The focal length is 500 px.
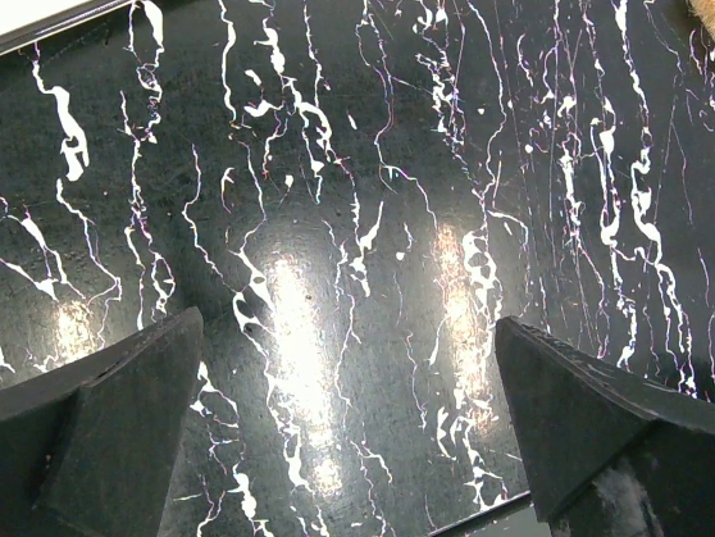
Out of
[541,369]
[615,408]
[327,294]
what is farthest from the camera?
[327,294]

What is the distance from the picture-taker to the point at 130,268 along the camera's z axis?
286 mm

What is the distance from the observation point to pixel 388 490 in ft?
1.12

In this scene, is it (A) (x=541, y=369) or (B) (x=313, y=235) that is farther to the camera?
(B) (x=313, y=235)

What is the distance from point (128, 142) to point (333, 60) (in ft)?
0.46

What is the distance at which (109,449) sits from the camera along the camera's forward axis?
3.63 inches

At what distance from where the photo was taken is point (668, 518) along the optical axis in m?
0.07

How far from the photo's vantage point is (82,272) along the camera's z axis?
0.28 meters

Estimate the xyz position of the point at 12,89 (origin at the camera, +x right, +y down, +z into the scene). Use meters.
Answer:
(-0.187, -0.097, 0.266)

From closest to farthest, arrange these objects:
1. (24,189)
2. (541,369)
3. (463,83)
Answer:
1. (541,369)
2. (24,189)
3. (463,83)

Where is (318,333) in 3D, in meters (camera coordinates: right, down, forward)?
(-0.025, 0.042, 0.324)

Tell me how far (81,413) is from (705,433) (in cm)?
9.2

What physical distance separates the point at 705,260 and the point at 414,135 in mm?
302

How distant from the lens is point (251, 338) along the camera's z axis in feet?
1.01

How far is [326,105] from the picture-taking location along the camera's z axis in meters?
0.33

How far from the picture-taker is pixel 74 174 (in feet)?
0.91

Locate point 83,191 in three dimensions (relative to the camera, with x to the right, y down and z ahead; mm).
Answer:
(-154, -43, 278)

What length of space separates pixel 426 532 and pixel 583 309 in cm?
20.7

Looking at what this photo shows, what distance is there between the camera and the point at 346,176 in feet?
1.08

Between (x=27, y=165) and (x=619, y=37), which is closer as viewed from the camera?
(x=27, y=165)

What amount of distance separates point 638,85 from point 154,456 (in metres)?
0.46

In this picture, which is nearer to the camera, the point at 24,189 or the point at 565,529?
the point at 565,529
